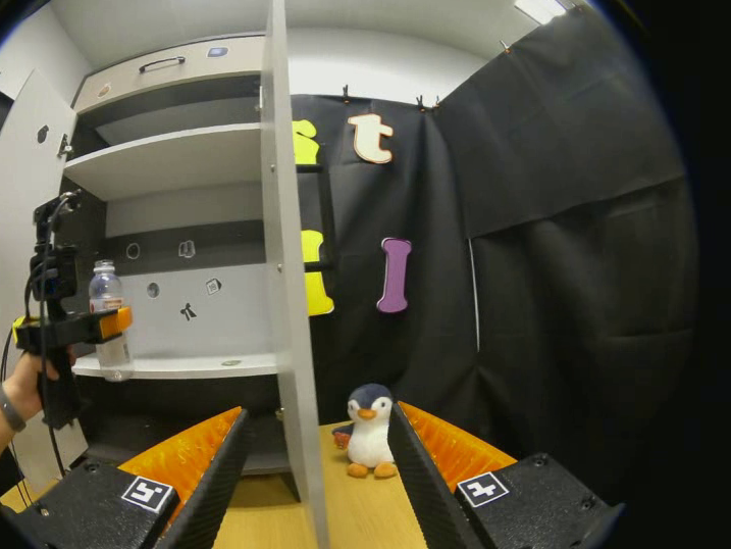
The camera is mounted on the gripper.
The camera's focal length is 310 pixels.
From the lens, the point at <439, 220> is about 1102 mm away.
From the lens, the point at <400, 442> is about 120 mm away.
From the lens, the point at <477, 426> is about 1074 mm away.
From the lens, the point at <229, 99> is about 499 mm away.
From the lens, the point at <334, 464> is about 546 mm away.
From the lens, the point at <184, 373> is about 385 mm away.
